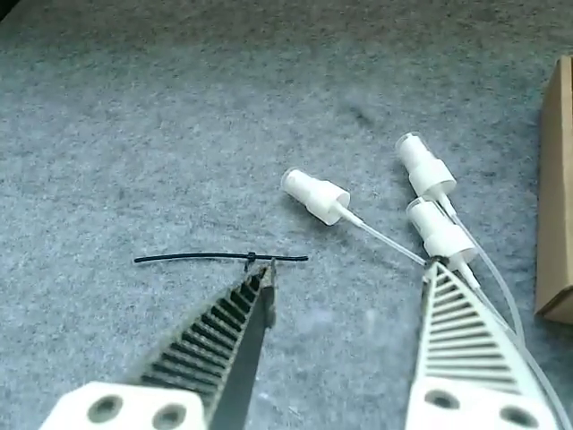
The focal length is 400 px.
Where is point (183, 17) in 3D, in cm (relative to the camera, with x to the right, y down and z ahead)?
(-10.0, -19.2, 39.4)

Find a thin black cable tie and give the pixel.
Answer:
[219,255]

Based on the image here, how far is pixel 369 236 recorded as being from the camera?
241mm

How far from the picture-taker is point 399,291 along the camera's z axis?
0.22 meters

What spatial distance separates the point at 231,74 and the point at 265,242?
6.47 inches

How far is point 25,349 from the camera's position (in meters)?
0.24

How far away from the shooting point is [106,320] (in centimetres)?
23.9

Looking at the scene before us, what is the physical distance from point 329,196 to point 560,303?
0.12m

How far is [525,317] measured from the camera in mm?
203

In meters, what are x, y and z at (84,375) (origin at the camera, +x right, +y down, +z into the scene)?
(-0.111, 0.088, 0.224)

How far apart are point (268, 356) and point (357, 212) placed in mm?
100

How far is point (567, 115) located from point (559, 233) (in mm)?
71

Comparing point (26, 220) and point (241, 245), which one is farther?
point (26, 220)

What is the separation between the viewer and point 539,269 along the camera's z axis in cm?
20.8

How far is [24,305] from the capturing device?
25.3 cm

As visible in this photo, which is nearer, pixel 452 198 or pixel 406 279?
pixel 406 279

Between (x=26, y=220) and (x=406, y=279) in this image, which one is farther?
(x=26, y=220)

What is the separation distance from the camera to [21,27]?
1.417 feet
